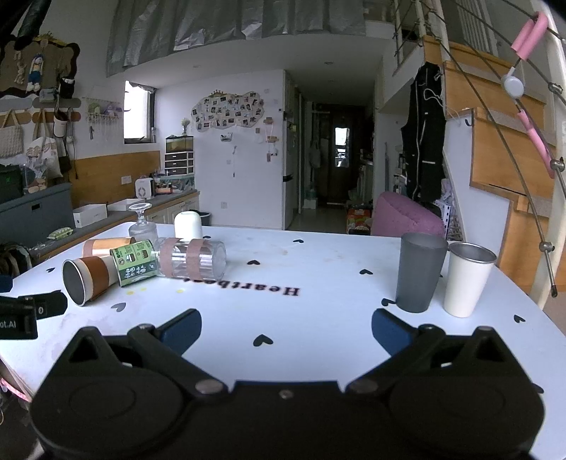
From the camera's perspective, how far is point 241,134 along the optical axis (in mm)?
2761

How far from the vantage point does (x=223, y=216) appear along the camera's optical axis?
3136 mm

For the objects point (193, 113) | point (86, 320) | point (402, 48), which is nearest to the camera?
point (86, 320)

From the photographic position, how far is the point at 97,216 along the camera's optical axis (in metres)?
1.648

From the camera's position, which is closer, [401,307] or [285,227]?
[401,307]

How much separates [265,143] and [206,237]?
234.6 cm

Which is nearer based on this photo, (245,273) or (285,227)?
(245,273)

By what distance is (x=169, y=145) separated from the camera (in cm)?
277.6

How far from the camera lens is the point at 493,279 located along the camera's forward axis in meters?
0.445

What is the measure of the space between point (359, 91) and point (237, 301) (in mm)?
3774

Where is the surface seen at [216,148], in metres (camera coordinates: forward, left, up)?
(2.855, 0.850, 1.137)

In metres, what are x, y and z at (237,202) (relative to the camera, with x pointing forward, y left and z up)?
(3.042, 0.603, 0.504)

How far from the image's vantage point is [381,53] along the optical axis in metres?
1.749

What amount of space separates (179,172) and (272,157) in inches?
44.03

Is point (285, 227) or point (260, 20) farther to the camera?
point (285, 227)

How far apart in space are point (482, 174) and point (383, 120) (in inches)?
84.26

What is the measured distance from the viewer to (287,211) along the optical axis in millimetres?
3206

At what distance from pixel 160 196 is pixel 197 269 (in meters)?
2.514

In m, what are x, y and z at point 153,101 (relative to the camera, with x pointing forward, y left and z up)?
(2.724, 1.762, 1.878)

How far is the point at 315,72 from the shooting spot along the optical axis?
2511 mm

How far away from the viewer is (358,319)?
0.357 metres

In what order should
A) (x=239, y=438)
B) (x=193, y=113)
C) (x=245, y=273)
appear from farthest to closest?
1. (x=193, y=113)
2. (x=245, y=273)
3. (x=239, y=438)

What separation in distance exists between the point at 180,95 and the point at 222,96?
1.955 feet
